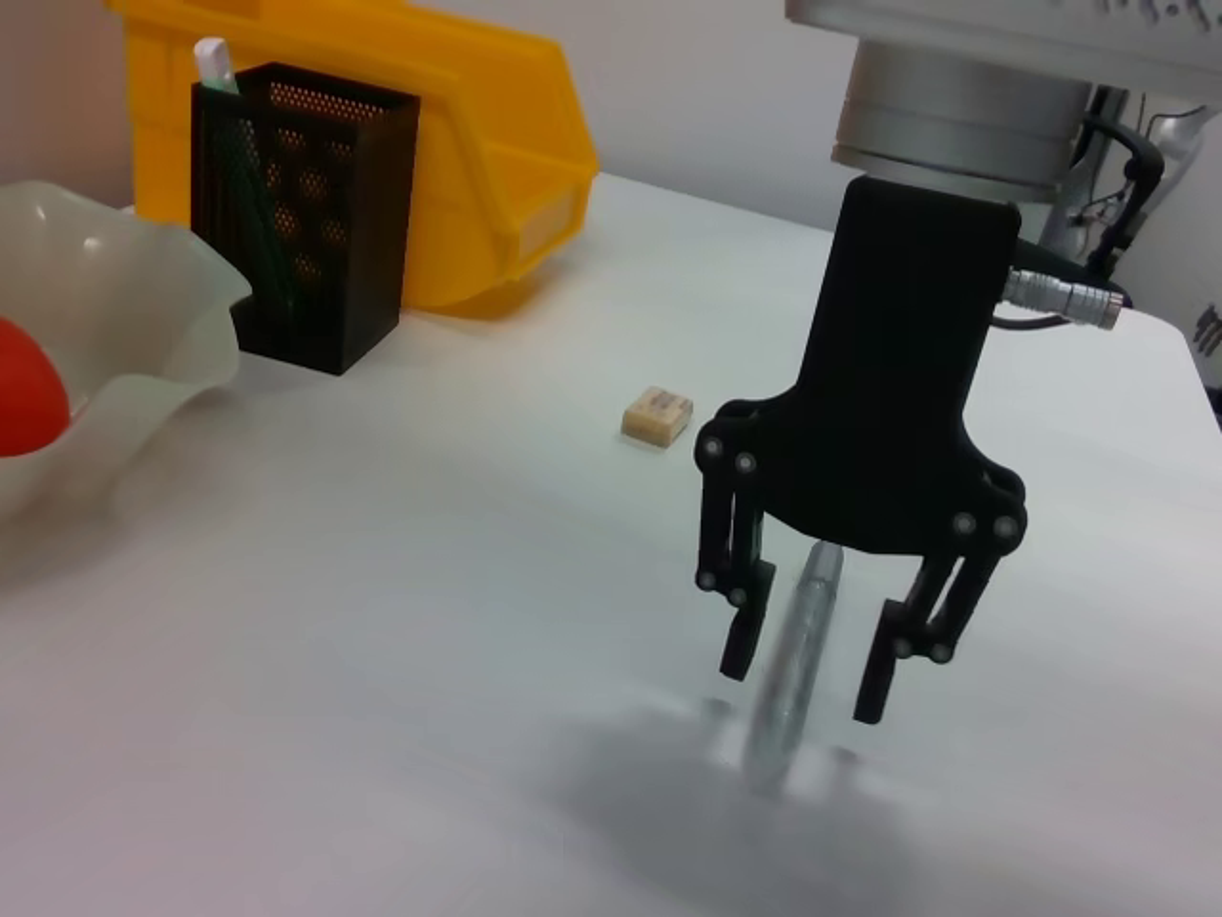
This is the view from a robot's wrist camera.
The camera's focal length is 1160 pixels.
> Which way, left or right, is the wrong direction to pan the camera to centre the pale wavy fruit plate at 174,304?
Right.
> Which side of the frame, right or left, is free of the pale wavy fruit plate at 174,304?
Right.
